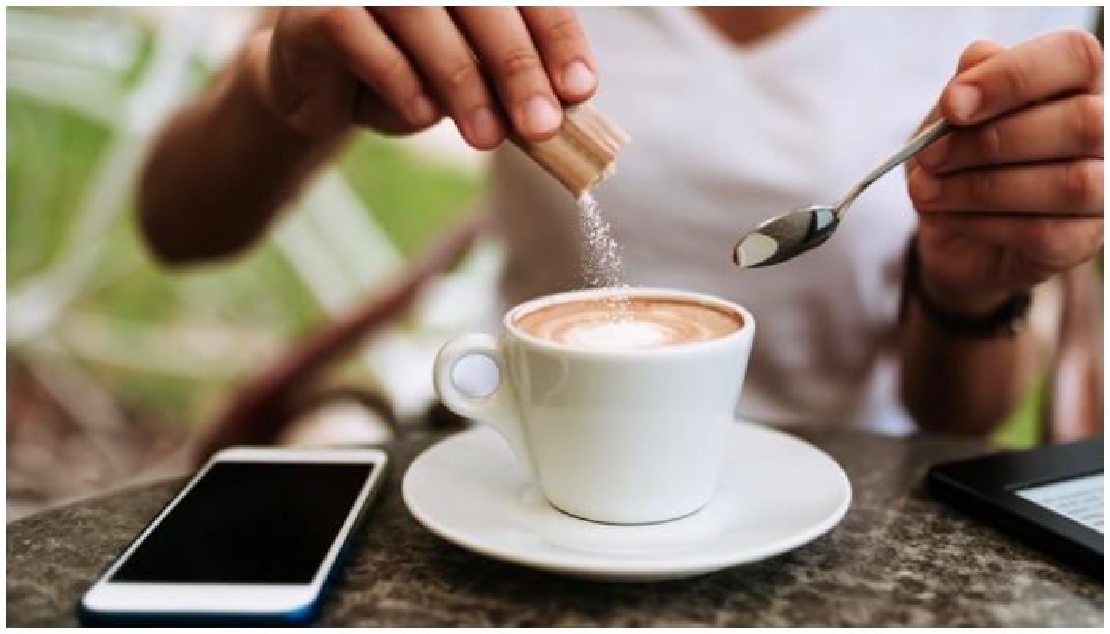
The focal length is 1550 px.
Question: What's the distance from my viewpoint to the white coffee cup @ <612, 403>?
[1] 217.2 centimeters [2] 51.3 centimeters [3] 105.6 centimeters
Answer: [2]

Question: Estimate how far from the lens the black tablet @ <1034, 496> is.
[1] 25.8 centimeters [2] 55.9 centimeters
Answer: [2]

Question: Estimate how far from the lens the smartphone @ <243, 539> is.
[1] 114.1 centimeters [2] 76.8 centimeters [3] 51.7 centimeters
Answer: [3]

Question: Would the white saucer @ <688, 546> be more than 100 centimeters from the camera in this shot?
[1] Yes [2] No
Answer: [2]

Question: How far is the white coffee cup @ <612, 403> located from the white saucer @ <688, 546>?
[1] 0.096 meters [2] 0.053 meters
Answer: [2]

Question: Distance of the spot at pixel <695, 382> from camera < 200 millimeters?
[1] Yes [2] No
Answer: [2]

